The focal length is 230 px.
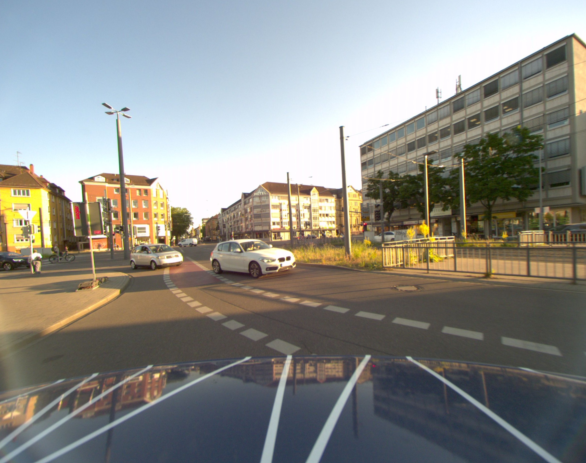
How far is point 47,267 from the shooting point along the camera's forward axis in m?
18.5

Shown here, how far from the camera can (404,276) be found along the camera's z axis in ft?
23.6

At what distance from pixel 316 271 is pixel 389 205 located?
32630 mm

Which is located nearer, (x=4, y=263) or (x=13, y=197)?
(x=4, y=263)

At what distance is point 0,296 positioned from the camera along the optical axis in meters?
8.24

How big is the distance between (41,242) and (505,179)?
8283 centimetres

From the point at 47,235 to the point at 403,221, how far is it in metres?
75.4

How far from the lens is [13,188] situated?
4889 centimetres

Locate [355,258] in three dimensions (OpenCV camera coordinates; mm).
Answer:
(2939, 1282, 10903)

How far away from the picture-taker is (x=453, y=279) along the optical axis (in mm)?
6484

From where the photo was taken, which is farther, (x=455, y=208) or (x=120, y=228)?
(x=455, y=208)

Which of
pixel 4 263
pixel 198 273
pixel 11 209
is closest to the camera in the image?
pixel 198 273

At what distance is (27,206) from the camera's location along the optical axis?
50.0m

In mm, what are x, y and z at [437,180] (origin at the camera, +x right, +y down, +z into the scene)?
(17427, -6048, 28423)

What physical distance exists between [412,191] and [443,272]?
89.4 ft

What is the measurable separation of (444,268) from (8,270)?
2834cm

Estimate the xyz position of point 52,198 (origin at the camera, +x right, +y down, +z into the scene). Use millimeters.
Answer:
(-58538, -7983, 56040)

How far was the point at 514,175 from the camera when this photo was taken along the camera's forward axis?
22.8m

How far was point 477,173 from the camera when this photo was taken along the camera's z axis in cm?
2832

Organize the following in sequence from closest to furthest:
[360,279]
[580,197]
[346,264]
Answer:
[360,279] < [346,264] < [580,197]

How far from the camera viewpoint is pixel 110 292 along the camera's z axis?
25.7ft

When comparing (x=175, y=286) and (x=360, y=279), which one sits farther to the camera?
(x=175, y=286)

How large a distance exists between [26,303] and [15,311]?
110cm
